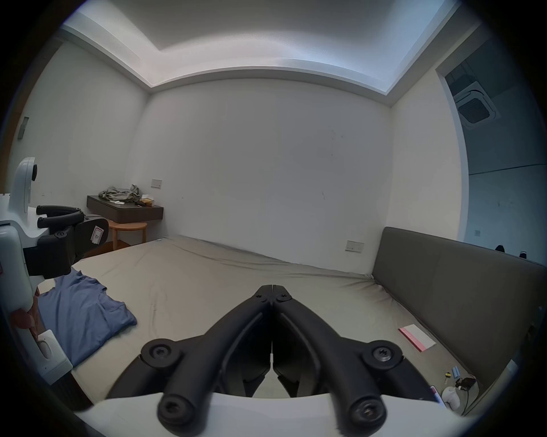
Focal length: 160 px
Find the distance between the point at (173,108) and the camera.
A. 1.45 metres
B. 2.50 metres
A. 1.45 metres
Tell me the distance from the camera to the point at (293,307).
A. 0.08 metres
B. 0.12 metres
A. 0.08 metres
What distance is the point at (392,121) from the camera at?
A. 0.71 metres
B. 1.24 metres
B. 1.24 metres
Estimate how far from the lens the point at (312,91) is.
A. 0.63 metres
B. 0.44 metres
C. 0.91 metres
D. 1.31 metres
D. 1.31 metres
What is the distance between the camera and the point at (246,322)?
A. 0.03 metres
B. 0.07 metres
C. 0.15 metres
B. 0.07 metres
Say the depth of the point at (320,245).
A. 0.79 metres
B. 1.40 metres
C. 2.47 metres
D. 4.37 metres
B. 1.40 metres
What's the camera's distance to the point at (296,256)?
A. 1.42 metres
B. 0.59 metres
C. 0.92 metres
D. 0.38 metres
A. 1.42 metres
